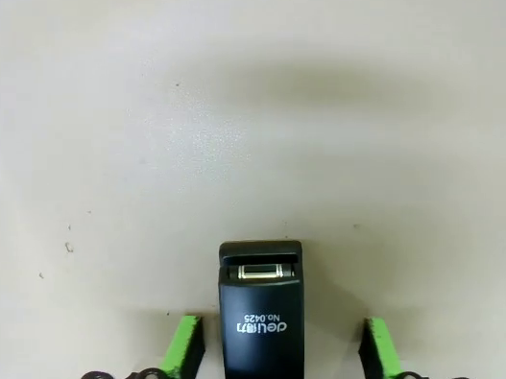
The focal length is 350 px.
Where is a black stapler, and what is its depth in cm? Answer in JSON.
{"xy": [262, 313], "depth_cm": 11.0}
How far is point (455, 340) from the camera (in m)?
0.161
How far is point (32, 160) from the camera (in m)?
0.128
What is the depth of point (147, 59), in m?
0.116
